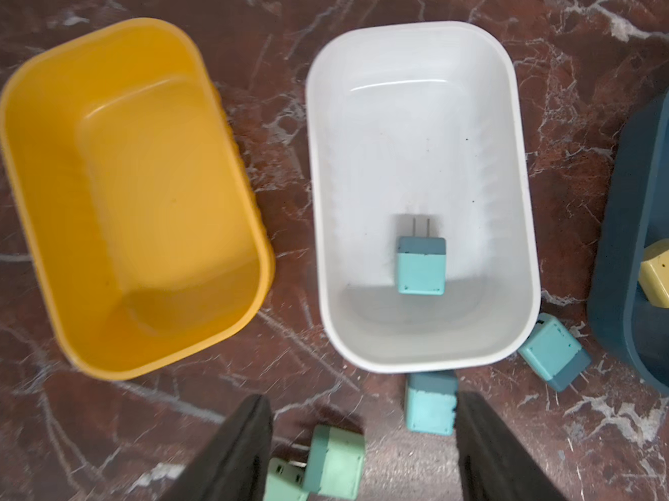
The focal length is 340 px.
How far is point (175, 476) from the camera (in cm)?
30.1
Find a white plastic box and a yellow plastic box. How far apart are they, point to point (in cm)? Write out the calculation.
White plastic box: at (412, 91), depth ≈ 32.4 cm
Yellow plastic box: at (140, 213), depth ≈ 31.5 cm
Difference in the image plane ≈ 27.7 cm
Depth difference = 32.4 - 31.5 = 0.9 cm
Straight-line distance = √(difference in the image plane² + depth difference²) = √(27.7² + 0.9²) = 27.7 cm
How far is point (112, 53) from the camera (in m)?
0.280
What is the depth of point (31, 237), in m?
0.252
